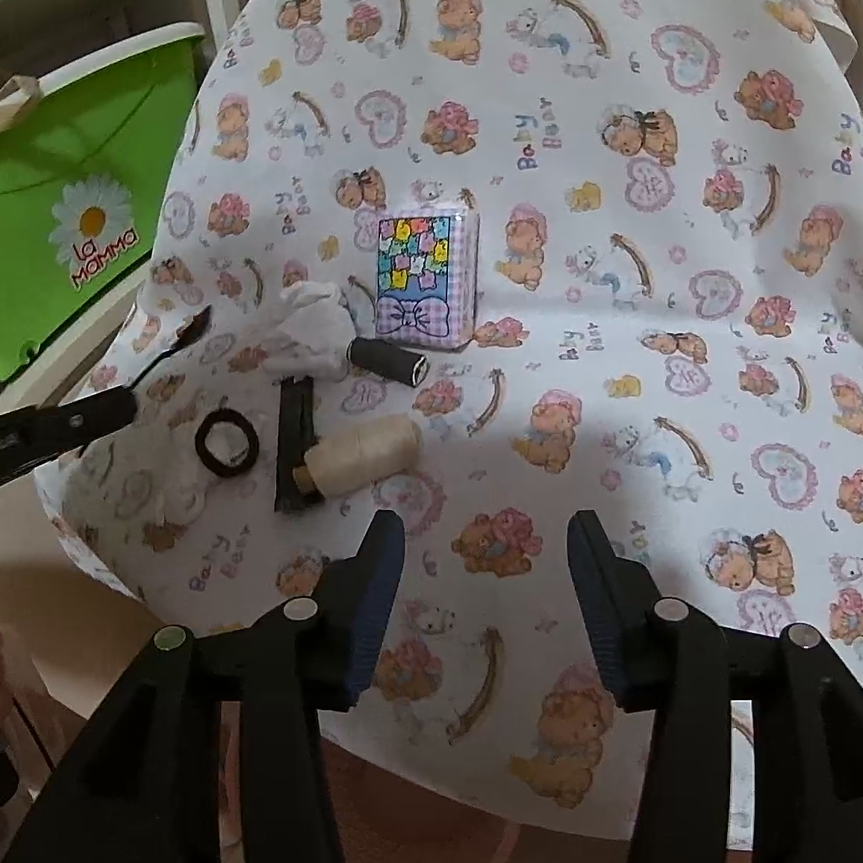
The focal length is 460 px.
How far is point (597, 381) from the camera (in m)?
0.22
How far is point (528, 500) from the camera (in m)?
0.18
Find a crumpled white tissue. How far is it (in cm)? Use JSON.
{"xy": [312, 334], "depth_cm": 26.6}
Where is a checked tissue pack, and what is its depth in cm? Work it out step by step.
Pixel: (424, 281)
Edge pixels: (424, 348), (428, 204)
Size in pixels = √((428 − 424)² + (348 − 204)²) = 144 px
Physical size ≈ 7.7 cm
Distance = focal length × physical size / size in pixels = 460 × 7.7 / 144 = 24.6 cm
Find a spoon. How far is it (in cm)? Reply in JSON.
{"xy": [189, 334], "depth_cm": 30.7}
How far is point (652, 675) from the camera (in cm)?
6.3
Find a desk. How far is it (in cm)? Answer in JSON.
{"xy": [637, 386], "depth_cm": 21.7}
